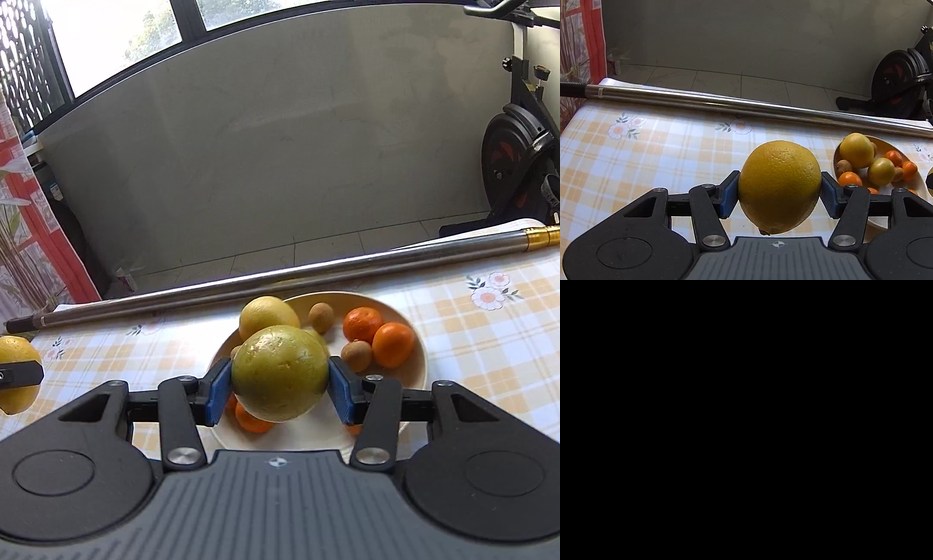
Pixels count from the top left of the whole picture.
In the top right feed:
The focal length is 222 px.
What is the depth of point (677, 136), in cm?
32.0
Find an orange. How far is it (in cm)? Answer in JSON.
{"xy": [779, 186], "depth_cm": 11.3}
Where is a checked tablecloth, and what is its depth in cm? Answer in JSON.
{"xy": [635, 160], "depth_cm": 26.5}
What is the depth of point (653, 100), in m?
0.347
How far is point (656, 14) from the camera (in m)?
1.059
